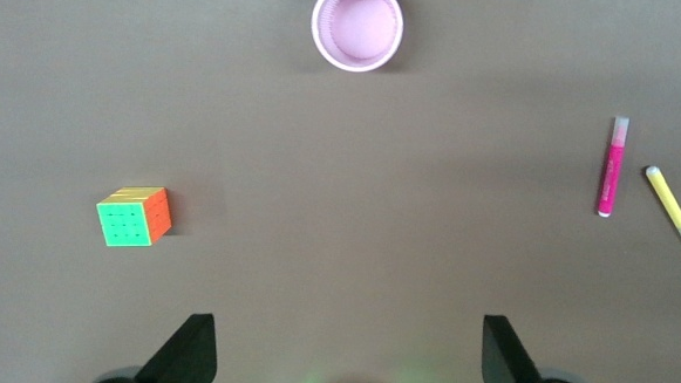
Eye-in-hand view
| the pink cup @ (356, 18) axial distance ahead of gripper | 38.8 centimeters |
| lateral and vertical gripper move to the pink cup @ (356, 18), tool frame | left: 1.4 centimeters; up: 21.0 centimeters |
